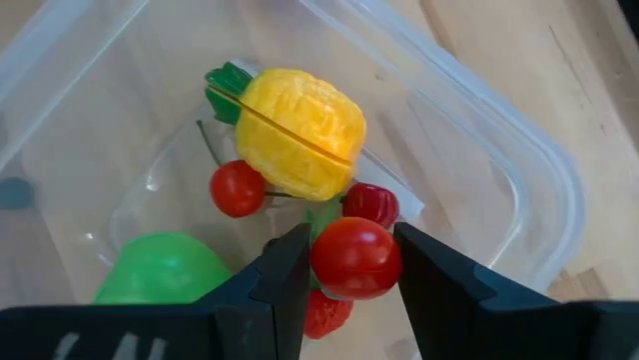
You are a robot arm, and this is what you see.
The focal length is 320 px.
<question>Relative to the yellow fruit seen at (299,130), is the gripper on the right or the left in this photo?</question>
<answer>Right</answer>
<question>Taking the small red round fruit seen at (356,257) as the starting point, is the yellow fruit seen at (299,130) up or down in the frame?</question>
<answer>Up</answer>
